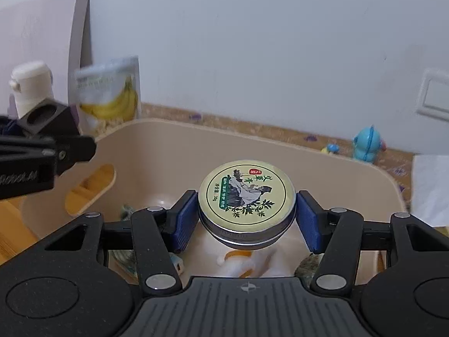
**Question:** Measured side to side, is the round tin @ (247, 200) larger than 9.4 cm? (Y/N)
**Answer:** N

**Question:** I want to know how far the round tin @ (247, 200) is from the camera. (Unit: cm) Digits only.
**Answer:** 13.0

